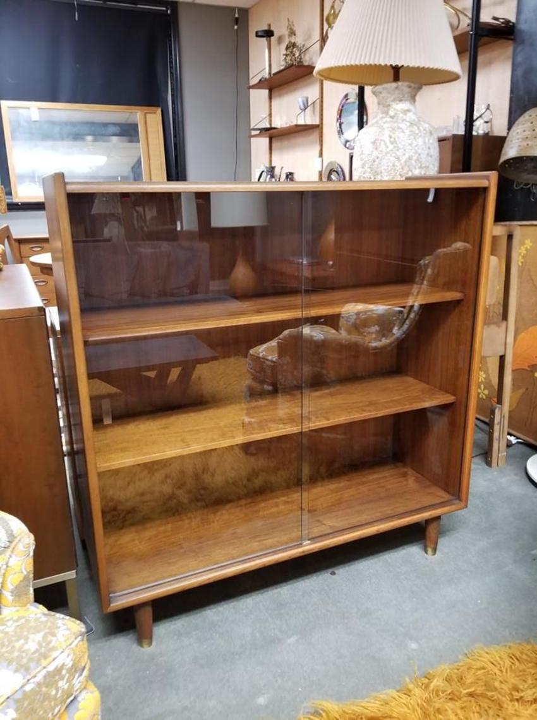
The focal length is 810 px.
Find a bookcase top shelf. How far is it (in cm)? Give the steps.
Location: (288, 186)
Edge pixels: (65, 186), (489, 182)
Apparent span = sqrt((489 - 65)**2 + (186 - 182)**2) = 424 px
True span ~ 109.0 cm
Distance = focal length * true span / apparent span = 810 * 109.0 / 424 = 208.2 cm
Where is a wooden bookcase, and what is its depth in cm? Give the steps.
Location: (264, 367)
Edge pixels: (81, 479), (491, 230)
Apparent span = sqrt((491 - 81)**2 + (479 - 230)**2) = 480 px
True span ~ 138.0 cm
Distance = focal length * true span / apparent span = 810 * 138.0 / 480 = 232.9 cm
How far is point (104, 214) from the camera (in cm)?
202.8
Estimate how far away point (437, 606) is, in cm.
232.0
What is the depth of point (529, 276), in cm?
312.1
